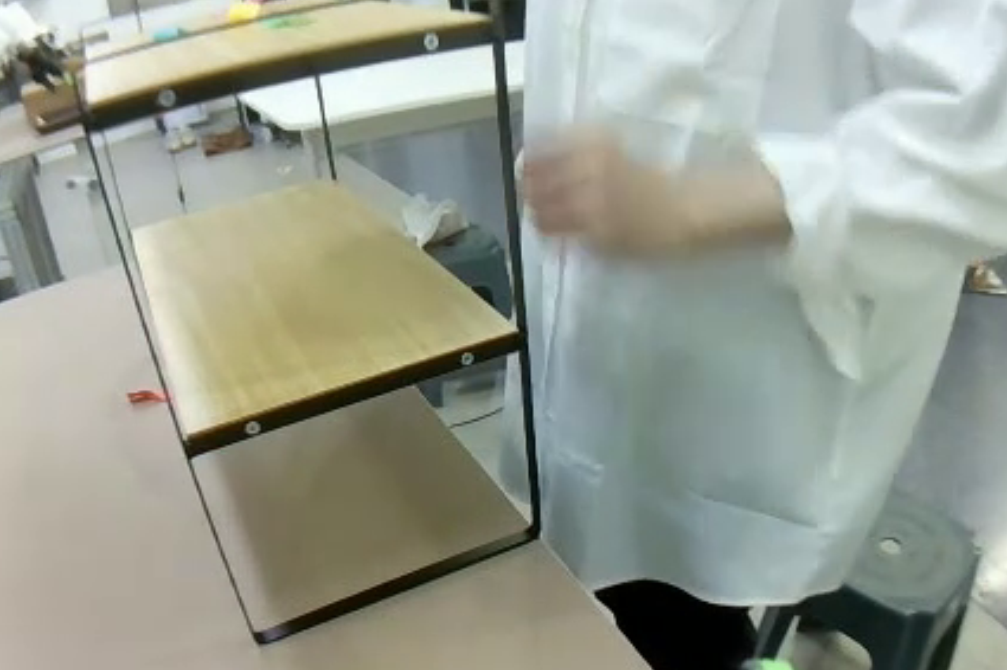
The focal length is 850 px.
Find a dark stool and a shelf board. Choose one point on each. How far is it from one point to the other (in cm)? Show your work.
Dark stool: pixel (906, 597), depth: about 106.3 cm
Shelf board: pixel (294, 306), depth: about 55.4 cm
Offset in the image plane: about 77.3 cm
Depth offset = 106.3 - 55.4 = 50.9 cm
Distance = sqrt(offset in the image plane^2 + depth offset^2) = sqrt(77.3^2 + 50.9^2) = 92.6 cm
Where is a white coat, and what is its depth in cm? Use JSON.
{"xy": [825, 13], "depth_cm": 47.1}
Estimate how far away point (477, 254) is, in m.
2.33
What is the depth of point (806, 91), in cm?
50.1
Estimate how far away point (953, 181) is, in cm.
42.8
